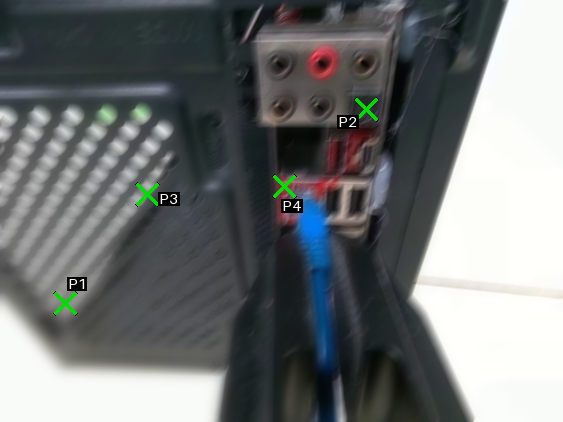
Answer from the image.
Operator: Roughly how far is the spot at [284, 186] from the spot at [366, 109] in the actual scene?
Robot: Approximately 3.7 centimeters.
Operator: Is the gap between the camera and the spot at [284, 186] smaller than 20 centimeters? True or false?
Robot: True.
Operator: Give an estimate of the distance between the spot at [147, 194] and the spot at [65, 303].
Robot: Approximately 8.4 centimeters.
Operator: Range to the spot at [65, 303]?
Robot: Approximately 16.1 centimeters.
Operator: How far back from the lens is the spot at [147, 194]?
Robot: Approximately 12.0 centimeters.
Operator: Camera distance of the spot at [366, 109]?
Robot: Approximately 9.7 centimeters.
